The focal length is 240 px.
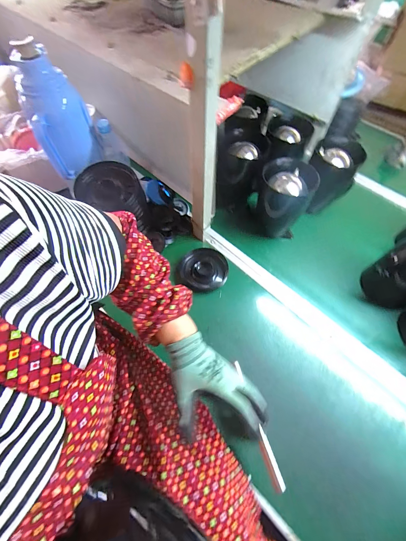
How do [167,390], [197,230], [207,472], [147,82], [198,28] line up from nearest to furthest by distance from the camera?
[198,28], [207,472], [167,390], [147,82], [197,230]

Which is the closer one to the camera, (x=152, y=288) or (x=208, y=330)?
(x=152, y=288)

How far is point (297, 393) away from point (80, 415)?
0.43m

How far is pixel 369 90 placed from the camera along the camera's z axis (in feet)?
4.05

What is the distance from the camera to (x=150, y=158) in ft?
2.37

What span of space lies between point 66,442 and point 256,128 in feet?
2.61

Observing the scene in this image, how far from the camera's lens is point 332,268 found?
0.70m

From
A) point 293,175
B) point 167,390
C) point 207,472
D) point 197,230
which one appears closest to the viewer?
point 207,472

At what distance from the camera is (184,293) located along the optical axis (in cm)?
38.4

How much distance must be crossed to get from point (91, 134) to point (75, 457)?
2.198 ft

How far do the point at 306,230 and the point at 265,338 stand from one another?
369mm

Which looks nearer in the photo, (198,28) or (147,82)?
(198,28)

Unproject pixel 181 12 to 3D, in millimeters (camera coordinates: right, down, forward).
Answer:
(-51, -603, 570)

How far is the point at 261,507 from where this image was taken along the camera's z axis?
42.0 centimetres

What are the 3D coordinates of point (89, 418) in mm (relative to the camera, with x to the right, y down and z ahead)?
(-117, 152, 251)

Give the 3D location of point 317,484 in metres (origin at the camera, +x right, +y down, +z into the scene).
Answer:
(0.205, 0.382, 0.437)

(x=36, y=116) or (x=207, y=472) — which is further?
(x=36, y=116)

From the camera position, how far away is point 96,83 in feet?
2.23

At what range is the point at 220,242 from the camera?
0.70 meters

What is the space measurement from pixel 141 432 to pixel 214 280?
36.1cm

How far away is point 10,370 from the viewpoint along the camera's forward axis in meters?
0.18

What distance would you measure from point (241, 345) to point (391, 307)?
1.315 ft

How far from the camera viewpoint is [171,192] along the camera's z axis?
0.73 m
